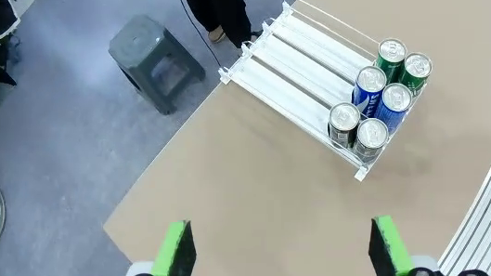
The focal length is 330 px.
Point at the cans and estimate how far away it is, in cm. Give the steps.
Pixel: (378, 94)
Edges: (354, 85), (380, 95)
Size in pixels = √((380 − 354)² + (95 − 85)²) = 28 px
Real size ≈ 4.7 cm
Distance from the camera = focal length × real size / size in pixels = 330 × 4.7 / 28 = 55.4 cm
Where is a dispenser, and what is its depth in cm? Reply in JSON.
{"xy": [290, 66], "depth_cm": 73.2}
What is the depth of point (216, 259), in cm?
60.9
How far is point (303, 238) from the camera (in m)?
0.607
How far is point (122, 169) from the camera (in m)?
1.634
